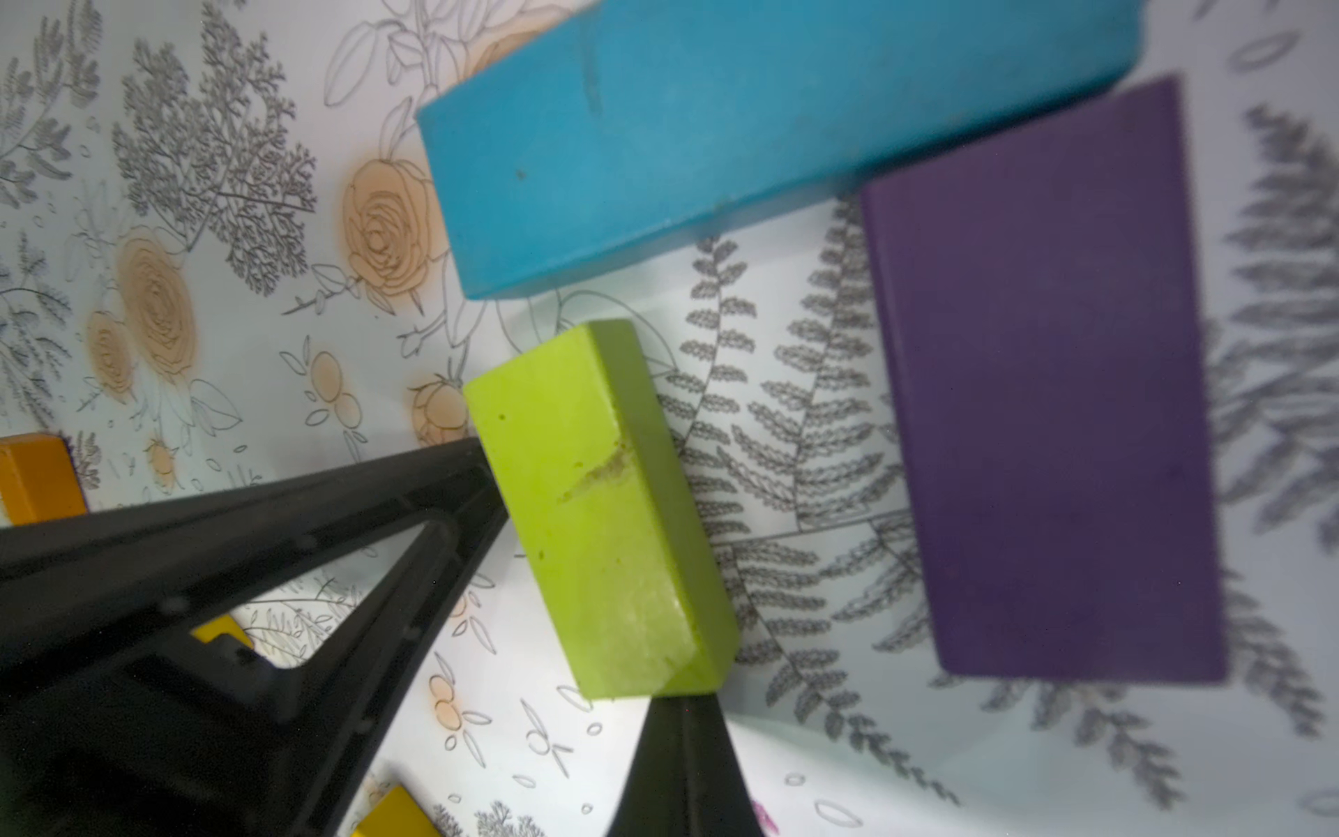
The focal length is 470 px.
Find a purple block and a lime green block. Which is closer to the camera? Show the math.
Purple block: at (1034, 242), depth ≈ 4.9 cm
Lime green block: at (565, 408), depth ≈ 7.4 cm
Depths: 4.9 < 7.4
Closer: purple block
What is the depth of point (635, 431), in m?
0.075
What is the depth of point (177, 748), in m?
0.069
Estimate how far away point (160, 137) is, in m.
0.125
